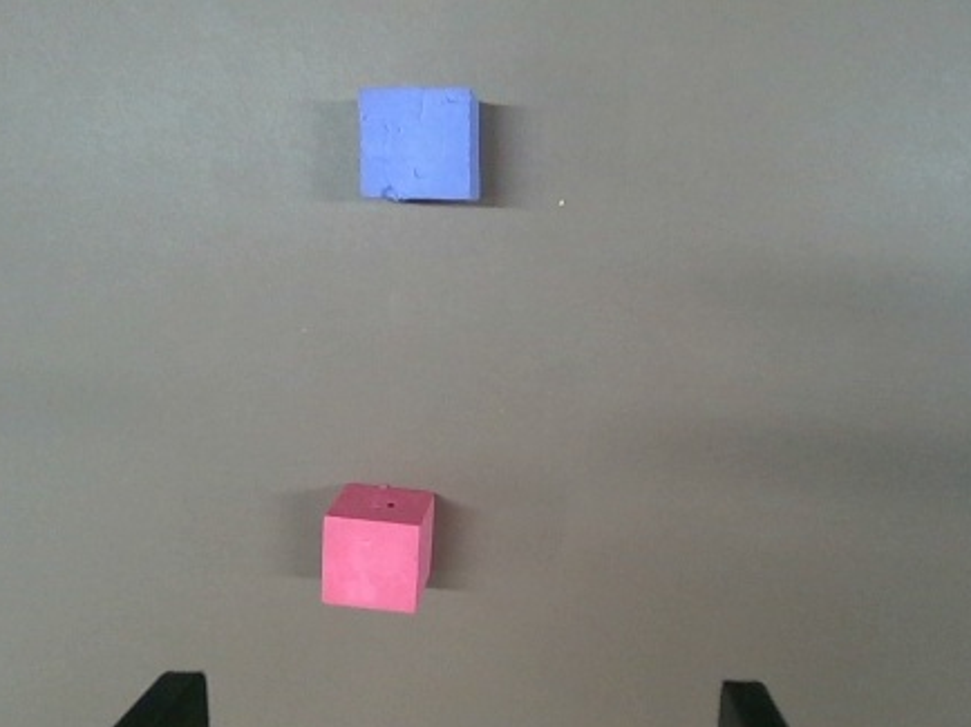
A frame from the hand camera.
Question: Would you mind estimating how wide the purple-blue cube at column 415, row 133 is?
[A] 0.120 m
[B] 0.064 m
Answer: [B]

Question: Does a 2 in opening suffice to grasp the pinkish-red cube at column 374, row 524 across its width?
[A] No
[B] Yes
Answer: [A]

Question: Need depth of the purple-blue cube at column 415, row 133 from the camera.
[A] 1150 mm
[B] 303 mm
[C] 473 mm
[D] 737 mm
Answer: [C]

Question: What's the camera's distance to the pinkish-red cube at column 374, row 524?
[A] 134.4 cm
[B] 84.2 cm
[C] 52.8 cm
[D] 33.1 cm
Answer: [C]

